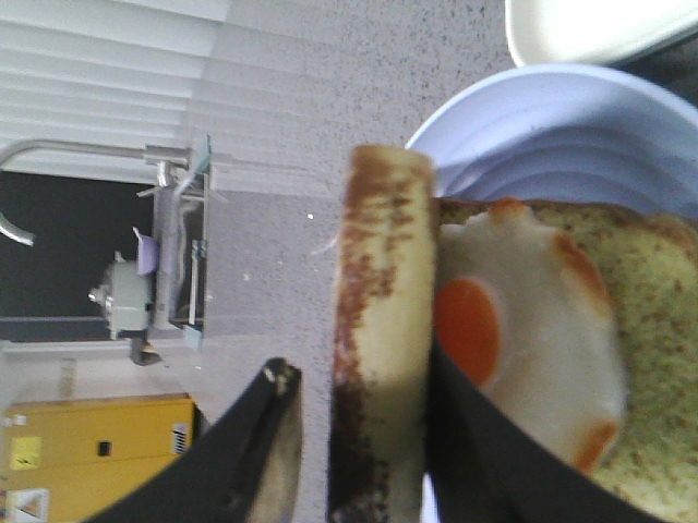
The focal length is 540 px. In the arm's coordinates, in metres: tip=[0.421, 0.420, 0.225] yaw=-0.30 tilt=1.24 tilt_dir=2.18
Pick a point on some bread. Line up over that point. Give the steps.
Bread: at (384, 280)
Going straight down, the gripper lands at: (590, 392)
Gap right in the picture: about 0.023 m, after correcting for the viewing angle (in raw pixels, the point is left of the landing spot)
Gap up in the picture: about 0.021 m
Picture right, in the arm's axes = (cos(yaw), sin(yaw)) = (cos(-0.30), sin(-0.30)) = (0.955, -0.296)
Picture up, in the arm's axes = (-sin(yaw), cos(yaw)) = (0.296, 0.955)
Move = gap right * picture right + gap up * picture up = 0.023 * (0.955, -0.296) + 0.021 * (0.296, 0.955) = (0.028, 0.013) m
Target = tip + move = (0.421, 0.420) + (0.028, 0.013) = (0.449, 0.433) m
Length of the move = sqrt(0.028^2 + 0.013^2) = 0.031 m
Lined up already (within 0.02 m)? 0.031 >= 0.02, so no
